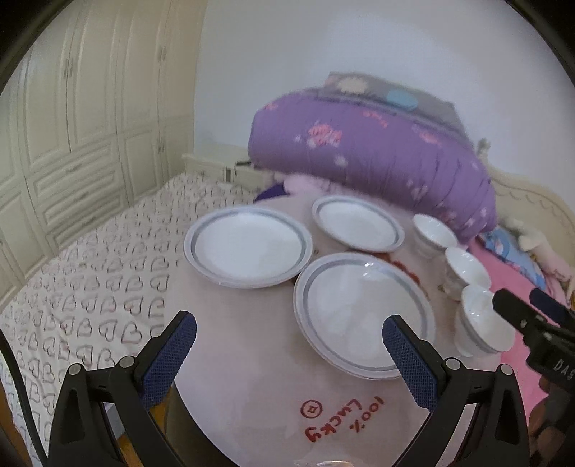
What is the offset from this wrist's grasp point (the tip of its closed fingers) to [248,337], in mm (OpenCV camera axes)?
(-40, 55, 89)

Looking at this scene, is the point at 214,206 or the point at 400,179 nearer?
the point at 400,179

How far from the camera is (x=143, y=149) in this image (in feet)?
4.31

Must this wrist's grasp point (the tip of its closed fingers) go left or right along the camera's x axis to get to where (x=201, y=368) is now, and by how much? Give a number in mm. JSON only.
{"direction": "left", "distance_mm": 81}

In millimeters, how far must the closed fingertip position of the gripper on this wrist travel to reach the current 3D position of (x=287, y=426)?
120

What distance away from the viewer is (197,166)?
1.32m

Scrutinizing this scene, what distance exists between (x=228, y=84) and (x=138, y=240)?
3.939 ft

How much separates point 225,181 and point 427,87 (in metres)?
1.28

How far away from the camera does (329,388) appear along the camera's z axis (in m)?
0.18

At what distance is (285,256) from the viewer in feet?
1.05

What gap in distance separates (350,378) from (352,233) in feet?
0.85

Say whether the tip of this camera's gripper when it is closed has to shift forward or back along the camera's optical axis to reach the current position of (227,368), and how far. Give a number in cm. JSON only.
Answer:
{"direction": "forward", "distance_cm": 6.1}

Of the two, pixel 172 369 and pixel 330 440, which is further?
pixel 330 440

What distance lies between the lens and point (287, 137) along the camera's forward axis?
713 millimetres

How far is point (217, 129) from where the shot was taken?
1499 mm

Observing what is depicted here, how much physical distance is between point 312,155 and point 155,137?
134.3 centimetres

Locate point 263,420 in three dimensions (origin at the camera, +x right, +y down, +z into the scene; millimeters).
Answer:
(-21, 148, 159)

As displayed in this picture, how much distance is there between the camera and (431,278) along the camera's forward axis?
330 mm

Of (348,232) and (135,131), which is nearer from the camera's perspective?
(348,232)

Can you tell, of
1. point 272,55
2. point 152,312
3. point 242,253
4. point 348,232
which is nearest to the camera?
point 242,253

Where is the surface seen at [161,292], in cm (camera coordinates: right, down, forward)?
(-41.9, 14.4, 68.2)

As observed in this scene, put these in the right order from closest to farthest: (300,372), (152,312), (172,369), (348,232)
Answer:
1. (172,369)
2. (300,372)
3. (348,232)
4. (152,312)

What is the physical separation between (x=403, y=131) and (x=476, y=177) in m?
0.31

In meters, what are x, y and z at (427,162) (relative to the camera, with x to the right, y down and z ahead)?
(0.439, -0.272, 0.598)

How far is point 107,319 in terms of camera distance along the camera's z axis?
54.1 cm

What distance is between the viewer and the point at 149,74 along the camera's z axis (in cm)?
101.3

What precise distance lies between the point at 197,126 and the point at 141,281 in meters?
1.39
